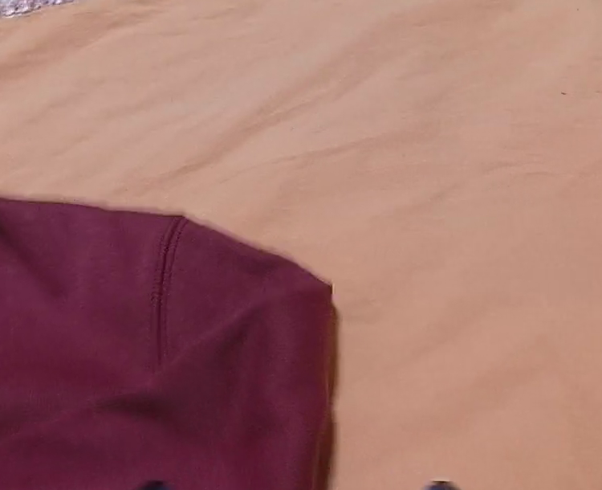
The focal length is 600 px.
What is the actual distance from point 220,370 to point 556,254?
14.0cm

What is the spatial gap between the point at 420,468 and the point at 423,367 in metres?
0.04

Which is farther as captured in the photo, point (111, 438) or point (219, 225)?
point (219, 225)

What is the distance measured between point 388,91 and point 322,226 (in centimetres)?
10.9

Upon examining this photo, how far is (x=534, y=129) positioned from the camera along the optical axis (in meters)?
0.28

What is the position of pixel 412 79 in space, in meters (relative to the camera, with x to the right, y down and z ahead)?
(0.062, -0.094, 0.323)

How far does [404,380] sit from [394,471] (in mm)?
34

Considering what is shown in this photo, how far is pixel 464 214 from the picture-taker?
0.25 metres

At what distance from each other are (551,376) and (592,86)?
0.596 ft

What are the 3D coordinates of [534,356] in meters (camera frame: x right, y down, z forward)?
(0.083, 0.037, 0.197)

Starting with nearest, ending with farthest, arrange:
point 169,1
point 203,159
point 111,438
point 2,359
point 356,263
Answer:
point 111,438 < point 2,359 < point 356,263 < point 203,159 < point 169,1

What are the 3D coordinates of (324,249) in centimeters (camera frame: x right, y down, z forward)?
(1.0, 0.2, 24.2)

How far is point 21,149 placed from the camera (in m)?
0.31

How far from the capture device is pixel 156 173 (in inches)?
11.24

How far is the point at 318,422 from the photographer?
0.565 ft

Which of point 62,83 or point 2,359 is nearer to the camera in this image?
point 2,359

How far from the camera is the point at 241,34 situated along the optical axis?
384 mm

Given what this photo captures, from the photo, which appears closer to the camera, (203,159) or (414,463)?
(414,463)

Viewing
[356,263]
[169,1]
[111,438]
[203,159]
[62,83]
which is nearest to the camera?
[111,438]

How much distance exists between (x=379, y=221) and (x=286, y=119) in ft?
0.30

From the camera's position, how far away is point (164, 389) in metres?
0.18

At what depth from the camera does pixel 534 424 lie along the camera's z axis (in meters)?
0.18

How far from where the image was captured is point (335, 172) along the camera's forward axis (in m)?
0.28
